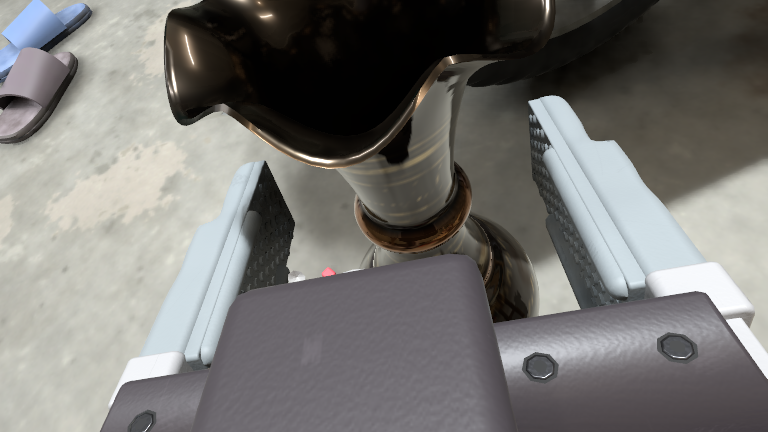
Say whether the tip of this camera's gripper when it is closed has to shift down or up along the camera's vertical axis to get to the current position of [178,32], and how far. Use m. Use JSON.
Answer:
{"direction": "up", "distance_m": 0.024}

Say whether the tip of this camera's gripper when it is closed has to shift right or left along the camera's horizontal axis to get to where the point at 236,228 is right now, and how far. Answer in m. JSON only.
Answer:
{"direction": "left", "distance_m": 0.045}

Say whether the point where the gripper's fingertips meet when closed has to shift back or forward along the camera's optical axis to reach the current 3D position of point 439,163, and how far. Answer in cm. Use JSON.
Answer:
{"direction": "back", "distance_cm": 3.0}

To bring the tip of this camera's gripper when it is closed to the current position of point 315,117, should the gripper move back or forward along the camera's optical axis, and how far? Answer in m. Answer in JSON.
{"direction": "back", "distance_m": 0.022}

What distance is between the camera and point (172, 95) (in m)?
0.10

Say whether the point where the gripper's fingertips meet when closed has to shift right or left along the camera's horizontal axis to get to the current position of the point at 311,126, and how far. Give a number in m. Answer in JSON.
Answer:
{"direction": "left", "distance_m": 0.026}

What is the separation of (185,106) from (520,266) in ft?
0.50

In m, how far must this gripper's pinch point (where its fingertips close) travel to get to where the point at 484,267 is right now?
0.06

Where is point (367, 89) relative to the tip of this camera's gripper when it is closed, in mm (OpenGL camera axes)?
(-11, 22, 12)

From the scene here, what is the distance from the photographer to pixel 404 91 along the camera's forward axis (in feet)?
0.48

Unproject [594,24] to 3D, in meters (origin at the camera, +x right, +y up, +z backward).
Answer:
(0.235, 0.213, -0.534)

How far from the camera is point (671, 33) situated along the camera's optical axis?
1.914ft

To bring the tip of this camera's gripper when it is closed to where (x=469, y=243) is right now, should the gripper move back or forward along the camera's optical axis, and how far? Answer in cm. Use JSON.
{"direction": "forward", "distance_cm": 2.2}

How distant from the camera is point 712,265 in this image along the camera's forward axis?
8.1 cm

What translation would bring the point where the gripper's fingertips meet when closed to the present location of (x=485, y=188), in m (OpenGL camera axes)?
(0.106, 0.014, -0.369)

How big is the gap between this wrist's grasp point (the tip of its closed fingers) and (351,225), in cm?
38.8

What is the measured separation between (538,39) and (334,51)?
6.7 cm

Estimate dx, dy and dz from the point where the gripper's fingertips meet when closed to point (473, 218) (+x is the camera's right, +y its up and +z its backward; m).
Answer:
(0.034, -0.017, -0.054)

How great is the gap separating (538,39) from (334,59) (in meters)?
0.07

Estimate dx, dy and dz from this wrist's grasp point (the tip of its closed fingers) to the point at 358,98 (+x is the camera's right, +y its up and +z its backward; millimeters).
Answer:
(-13, 20, 11)
